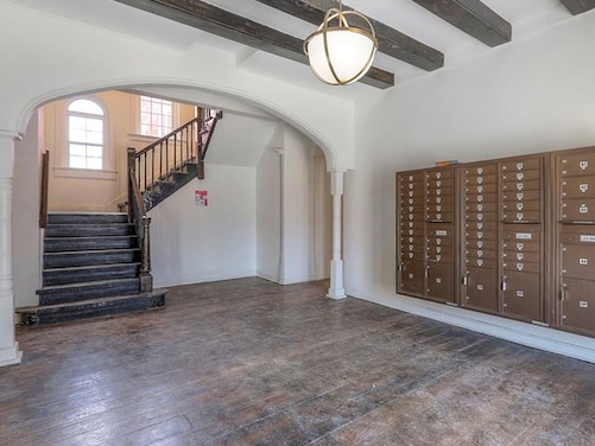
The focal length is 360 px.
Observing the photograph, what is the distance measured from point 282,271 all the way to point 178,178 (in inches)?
103

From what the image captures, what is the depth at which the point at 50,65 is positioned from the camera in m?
3.45

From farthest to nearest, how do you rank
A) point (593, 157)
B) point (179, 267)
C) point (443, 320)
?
point (179, 267) → point (443, 320) → point (593, 157)

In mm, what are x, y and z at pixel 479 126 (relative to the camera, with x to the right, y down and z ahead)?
(2044, -1086, 3799)

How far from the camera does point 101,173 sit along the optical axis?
784cm

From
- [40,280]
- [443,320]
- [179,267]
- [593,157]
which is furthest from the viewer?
[179,267]

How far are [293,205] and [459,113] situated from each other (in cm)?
363

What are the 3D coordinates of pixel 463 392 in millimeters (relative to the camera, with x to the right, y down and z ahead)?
(1234, 1251, 2547)

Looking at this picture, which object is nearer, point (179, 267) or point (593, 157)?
point (593, 157)

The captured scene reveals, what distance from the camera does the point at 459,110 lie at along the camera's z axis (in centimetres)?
401

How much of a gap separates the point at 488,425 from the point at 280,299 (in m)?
3.71

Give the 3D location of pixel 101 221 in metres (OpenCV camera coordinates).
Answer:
(-3.32, -0.04, 6.44)

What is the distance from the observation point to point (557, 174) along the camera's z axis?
2.76 meters

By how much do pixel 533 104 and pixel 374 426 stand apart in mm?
3274

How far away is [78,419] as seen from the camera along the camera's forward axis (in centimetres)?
245

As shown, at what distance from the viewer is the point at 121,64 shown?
374cm

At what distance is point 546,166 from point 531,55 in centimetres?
132

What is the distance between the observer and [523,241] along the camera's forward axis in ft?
9.92

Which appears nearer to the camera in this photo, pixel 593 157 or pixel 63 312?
pixel 593 157

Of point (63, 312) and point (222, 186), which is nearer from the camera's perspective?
point (63, 312)

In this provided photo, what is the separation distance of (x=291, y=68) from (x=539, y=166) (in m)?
2.94

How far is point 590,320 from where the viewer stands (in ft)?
8.55

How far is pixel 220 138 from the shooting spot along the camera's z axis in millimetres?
6748
